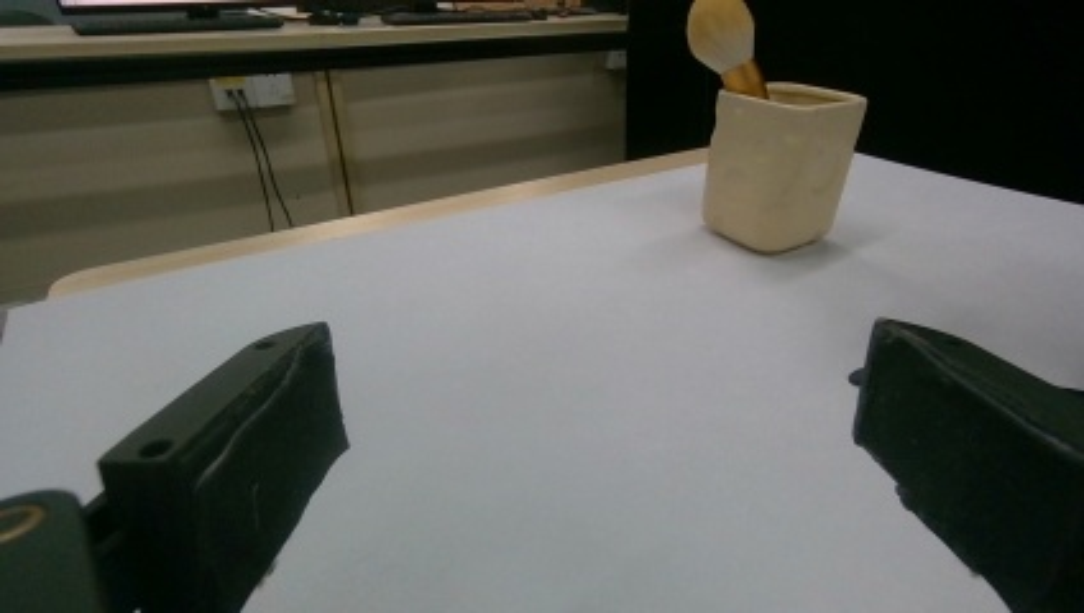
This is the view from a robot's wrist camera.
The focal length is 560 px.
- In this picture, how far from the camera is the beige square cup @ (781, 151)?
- 37.4 centimeters
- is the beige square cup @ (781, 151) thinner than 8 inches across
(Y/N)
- Y
